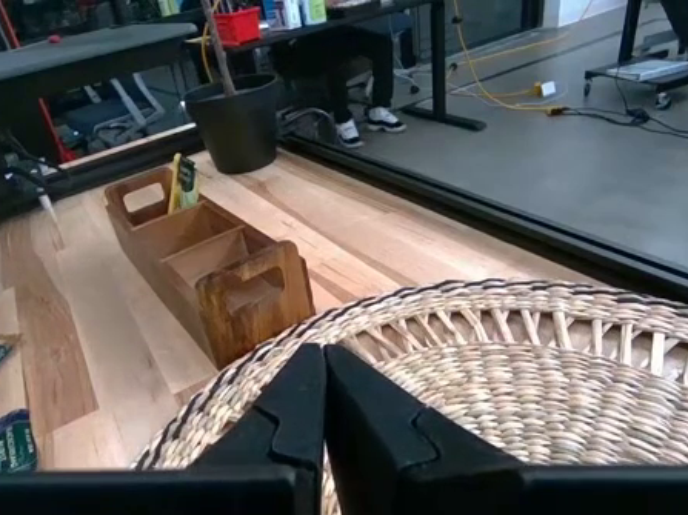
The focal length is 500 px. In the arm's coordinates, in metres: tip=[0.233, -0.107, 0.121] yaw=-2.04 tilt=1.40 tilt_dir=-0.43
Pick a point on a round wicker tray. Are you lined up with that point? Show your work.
Round wicker tray: at (591, 374)
Going straight down, the gripper lands: below the picture
Gap right in the picture ≈ 0.128 m
Gap up in the picture ≈ 0.113 m
Picture right, in the arm's axes = (cos(yaw), sin(yaw)) = (cos(-2.04), sin(-2.04)) = (-0.452, -0.892)
Picture up, in the arm's axes = (-sin(yaw), cos(yaw)) = (0.892, -0.452)
Move = gap right · picture right + gap up · picture up = 0.128 · (-0.452, -0.892) + 0.113 · (0.892, -0.452) = (0.043, -0.165) m
Target = tip + move = (0.233, -0.107) + (0.043, -0.165) = (0.276, -0.272) m
Length of the move = √(0.043² + (-0.165)²) = 0.171 m
Lined up (within 0.02 m)? 0.171 ≥ 0.02, so no
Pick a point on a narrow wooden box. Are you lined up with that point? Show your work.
Narrow wooden box: at (227, 274)
Going straight down, the gripper lands: below the picture
Gap right in the picture ≈ -0.062 m
Gap up in the picture ≈ 0.186 m
Picture right, in the arm's axes = (cos(yaw), sin(yaw)) = (cos(-2.04), sin(-2.04)) = (-0.452, -0.892)
Picture up, in the arm's axes = (-sin(yaw), cos(yaw)) = (0.892, -0.452)
Move = gap right · picture right + gap up · picture up = -0.062 · (-0.452, -0.892) + 0.186 · (0.892, -0.452) = (0.194, -0.029) m
Target = tip + move = (0.233, -0.107) + (0.194, -0.029) = (0.427, -0.136) m
Length of the move = √(0.194² + (-0.029)²) = 0.196 m
Lined up (within 0.02 m)? 0.196 ≥ 0.02, so no
